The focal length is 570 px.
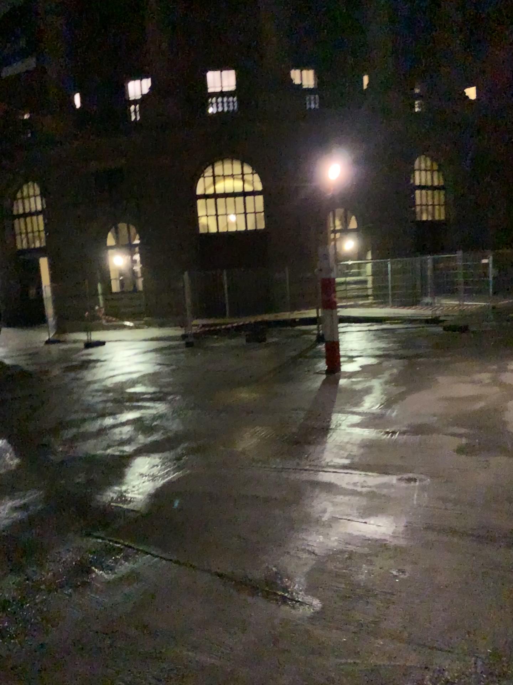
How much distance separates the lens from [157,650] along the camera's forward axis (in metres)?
2.26

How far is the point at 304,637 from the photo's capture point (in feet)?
7.52

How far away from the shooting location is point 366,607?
8.07ft

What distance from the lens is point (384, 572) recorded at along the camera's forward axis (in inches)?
108

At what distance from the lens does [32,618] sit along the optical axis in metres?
2.52

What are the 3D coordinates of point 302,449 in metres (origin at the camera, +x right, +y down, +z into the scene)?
(0.40, 0.98, 4.87)

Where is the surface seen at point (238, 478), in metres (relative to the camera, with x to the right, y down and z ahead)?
(-0.13, 1.06, 4.22)

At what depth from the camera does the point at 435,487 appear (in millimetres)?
3822

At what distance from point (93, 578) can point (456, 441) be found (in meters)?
3.14

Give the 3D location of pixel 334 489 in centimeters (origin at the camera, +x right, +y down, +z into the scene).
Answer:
(54, 105, 389)

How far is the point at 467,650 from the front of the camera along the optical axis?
7.05 ft

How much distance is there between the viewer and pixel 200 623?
2.42m

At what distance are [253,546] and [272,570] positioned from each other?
0.29 meters

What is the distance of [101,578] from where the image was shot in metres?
2.84
